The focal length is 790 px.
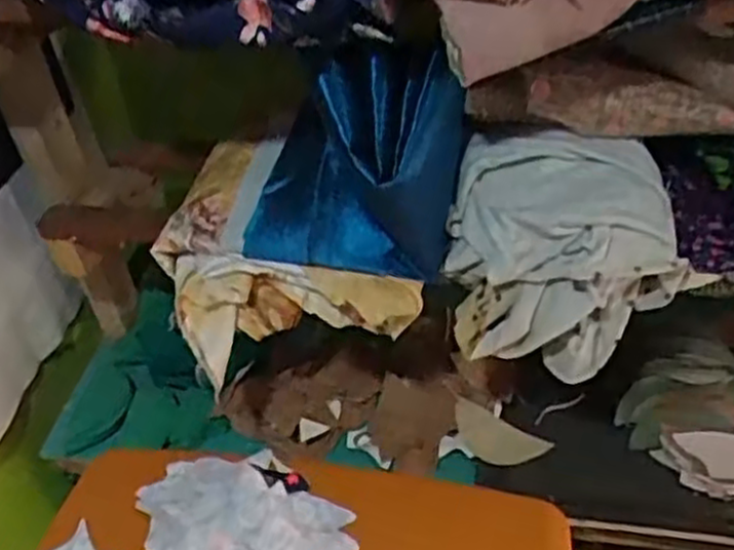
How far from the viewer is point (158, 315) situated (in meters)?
1.05

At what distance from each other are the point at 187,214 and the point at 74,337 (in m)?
0.43

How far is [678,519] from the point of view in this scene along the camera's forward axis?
797 millimetres

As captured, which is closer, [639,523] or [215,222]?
[215,222]

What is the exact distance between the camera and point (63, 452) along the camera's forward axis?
92.8cm

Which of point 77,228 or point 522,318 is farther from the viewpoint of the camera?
point 77,228

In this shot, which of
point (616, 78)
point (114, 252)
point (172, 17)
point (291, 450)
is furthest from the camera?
point (114, 252)

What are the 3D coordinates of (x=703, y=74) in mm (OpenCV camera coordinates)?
(283, -169, 672)

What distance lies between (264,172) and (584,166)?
0.978 feet

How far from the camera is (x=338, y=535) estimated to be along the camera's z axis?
702 mm

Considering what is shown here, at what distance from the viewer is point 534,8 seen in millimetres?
561

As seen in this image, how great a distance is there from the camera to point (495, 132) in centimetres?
70.4

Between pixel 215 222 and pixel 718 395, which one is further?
pixel 718 395

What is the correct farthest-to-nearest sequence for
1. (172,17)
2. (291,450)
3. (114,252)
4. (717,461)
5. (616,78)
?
(114,252) > (291,450) > (717,461) > (616,78) > (172,17)

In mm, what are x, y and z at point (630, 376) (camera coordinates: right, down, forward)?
(294, 113, 890)

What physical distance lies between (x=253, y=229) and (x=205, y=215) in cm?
5.8

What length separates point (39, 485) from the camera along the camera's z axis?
3.391 ft

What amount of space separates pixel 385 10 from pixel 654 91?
9.59 inches

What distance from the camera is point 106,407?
96.1 centimetres

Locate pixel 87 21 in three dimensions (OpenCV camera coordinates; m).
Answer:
(-0.216, -0.197, 0.603)

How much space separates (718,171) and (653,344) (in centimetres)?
24.8

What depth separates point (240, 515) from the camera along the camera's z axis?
2.327 feet

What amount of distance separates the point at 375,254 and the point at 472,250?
85 millimetres
